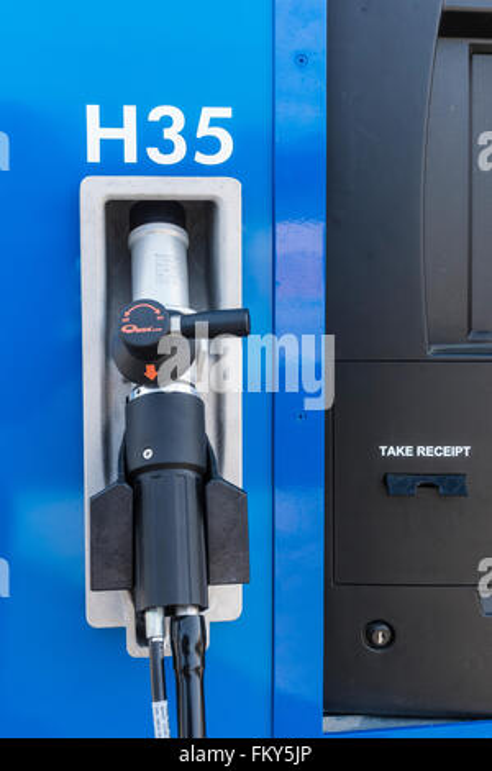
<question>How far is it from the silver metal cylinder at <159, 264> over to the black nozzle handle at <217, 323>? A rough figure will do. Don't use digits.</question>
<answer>eleven centimetres</answer>
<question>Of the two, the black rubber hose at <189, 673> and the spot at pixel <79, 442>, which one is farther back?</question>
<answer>the spot at pixel <79, 442></answer>
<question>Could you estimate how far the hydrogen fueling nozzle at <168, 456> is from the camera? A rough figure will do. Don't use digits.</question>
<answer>ninety-five centimetres</answer>
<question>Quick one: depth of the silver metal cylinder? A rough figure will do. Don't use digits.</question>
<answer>one hundred three centimetres</answer>
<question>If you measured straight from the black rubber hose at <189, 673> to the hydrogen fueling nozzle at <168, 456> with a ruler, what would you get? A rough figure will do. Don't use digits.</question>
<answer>nineteen centimetres</answer>
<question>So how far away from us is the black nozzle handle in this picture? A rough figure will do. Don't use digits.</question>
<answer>ninety-six centimetres</answer>
